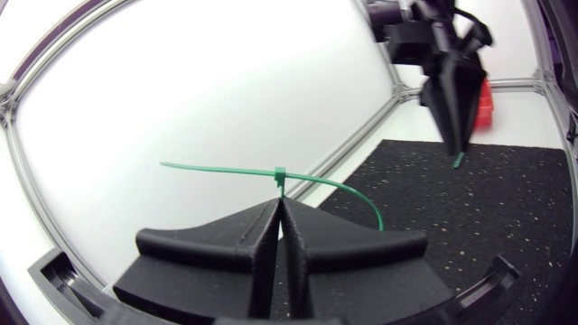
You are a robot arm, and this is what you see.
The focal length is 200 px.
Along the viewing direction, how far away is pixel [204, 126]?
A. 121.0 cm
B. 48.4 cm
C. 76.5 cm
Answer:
B.
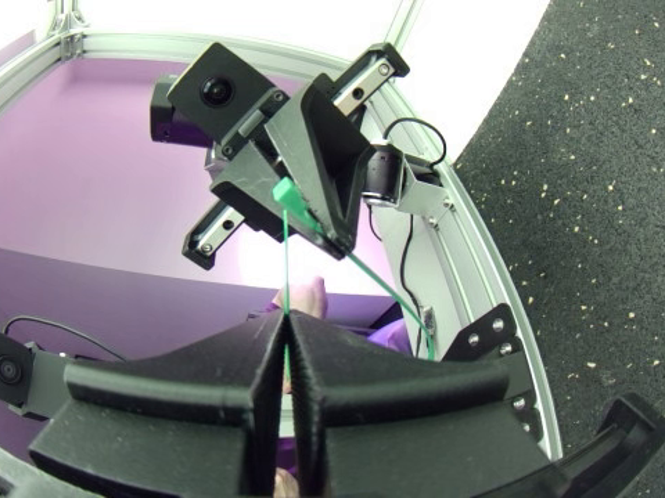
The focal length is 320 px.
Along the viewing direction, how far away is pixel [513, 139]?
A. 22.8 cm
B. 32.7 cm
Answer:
B.
